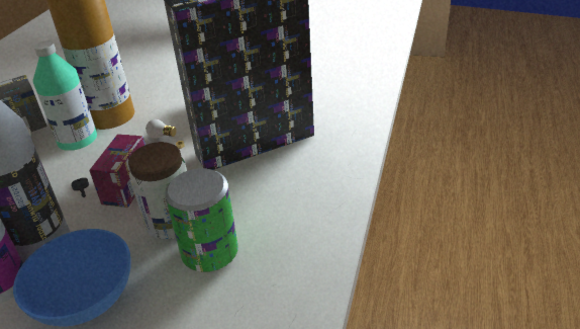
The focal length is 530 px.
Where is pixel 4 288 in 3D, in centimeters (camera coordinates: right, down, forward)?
(-34.3, 14.9, 62.2)

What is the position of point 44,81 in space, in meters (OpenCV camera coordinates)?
(-0.382, -0.129, 0.800)

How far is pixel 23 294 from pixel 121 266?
0.113m

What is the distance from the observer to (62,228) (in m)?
0.679

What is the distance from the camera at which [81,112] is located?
0.854 m

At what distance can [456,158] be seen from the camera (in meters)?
2.215

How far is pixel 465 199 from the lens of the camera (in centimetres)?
201.9

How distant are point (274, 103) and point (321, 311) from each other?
0.325 metres

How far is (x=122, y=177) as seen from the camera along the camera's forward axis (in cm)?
73.0

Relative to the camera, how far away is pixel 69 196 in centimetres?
78.1

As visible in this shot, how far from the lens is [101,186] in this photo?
738 mm

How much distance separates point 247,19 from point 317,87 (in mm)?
313

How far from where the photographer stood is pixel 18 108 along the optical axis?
35.34 inches

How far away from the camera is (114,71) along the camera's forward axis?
2.881 ft

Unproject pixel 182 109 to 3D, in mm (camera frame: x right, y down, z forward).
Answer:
(-197, -100, 959)
